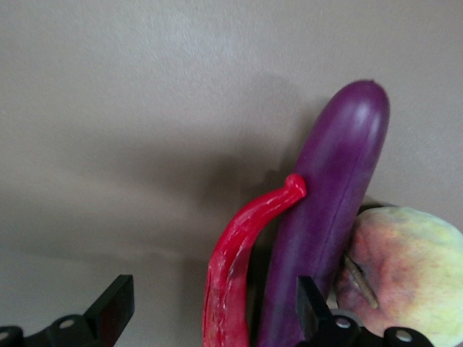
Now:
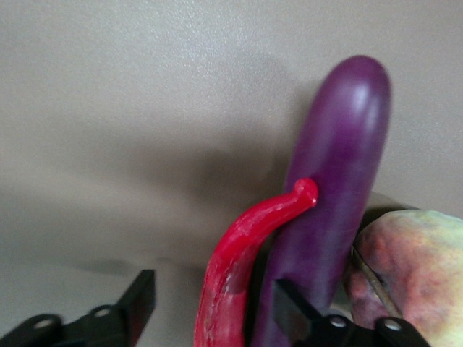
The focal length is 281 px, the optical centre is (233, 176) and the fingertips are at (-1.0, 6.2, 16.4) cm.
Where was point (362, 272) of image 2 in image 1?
[344, 264]
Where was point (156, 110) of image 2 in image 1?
[156, 122]
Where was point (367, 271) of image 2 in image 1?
[349, 262]
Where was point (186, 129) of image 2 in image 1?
[183, 138]
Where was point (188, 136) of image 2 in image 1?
[185, 144]
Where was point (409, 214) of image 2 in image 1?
[384, 210]
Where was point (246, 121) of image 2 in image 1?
[239, 131]
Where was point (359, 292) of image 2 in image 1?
[343, 282]
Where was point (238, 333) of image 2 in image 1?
[243, 320]
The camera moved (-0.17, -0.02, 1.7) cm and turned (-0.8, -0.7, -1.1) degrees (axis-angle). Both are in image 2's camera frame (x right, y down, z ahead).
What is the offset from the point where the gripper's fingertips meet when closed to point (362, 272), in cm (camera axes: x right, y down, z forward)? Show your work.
Same point in image 1: (344, 264)
Lens distortion: small
Corrected for the turn = (344, 264) rotated by (0.8, 0.7, 1.1) degrees = (346, 262)
Shift in x = 346 - 362 = -16 px
Pixels from centre = 346 - 233 = 113 px
Depth = (focal length × move right - pixels from centre × move ahead) / shift = (281 × (-0.17) - 113 × 1.7) / (-16) = (-47.77 - 192.1) / (-16) = -239.87 / (-16) = 15.0 cm
Right of the camera = (x - centre x) × depth / focal length = (362 - 233) × 15.0 / 281 = 6.9 cm
Down from the camera = (y - centre y) × depth / focal length = (272 - 176) × 15.0 / 281 = 5.1 cm
Offset = (right, down, depth) - fingertips = (6.9, 5.1, 15.0) - (-1.0, 6.2, 16.4) = (7.9, -1.1, -1.4) cm
Would closing now pinch that exact spot? no
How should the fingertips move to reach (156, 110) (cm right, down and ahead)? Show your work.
Same point in image 1: (156, 122)
Lens distortion: small
Corrected for the turn = (156, 122) rotated by (0.8, 0.7, 1.1) degrees = (161, 117)
Shift in y = 117 - 110 = 7 px, too small to triangulate
Depth ≈ 14.6 cm
Right of the camera = (x - centre x) × depth / focal length = (156 - 233) × 14.6 / 281 = -4.0 cm
Down from the camera = (y - centre y) × depth / focal length = (110 - 176) × 14.6 / 281 = -3.4 cm
Offset = (right, down, depth) - fingertips = (-4.0, -3.4, 14.6) - (-1.0, 6.2, 16.4) = (-3.0, -9.6, -1.8) cm
Would closing now pinch that exact spot? no
